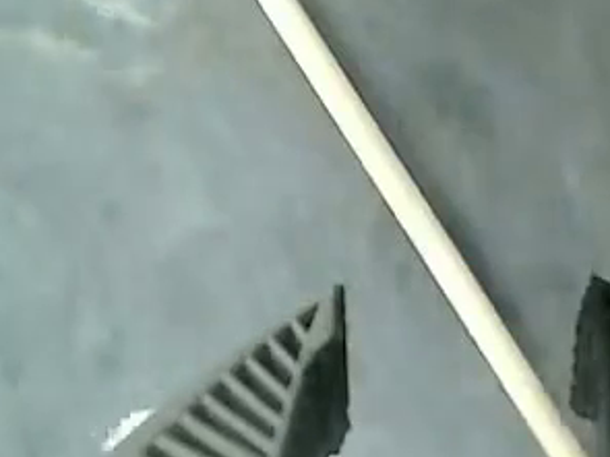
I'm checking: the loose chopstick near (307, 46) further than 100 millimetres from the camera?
Yes
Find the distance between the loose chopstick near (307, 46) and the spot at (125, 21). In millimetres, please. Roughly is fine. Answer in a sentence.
I get 31 millimetres.
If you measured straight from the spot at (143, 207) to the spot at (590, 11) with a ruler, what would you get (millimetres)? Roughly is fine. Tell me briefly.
Looks like 83 millimetres.
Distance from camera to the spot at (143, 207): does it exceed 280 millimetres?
No
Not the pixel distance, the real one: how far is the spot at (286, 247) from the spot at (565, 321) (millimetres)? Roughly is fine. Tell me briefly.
50 millimetres
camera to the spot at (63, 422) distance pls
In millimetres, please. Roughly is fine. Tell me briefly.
178 millimetres from the camera.
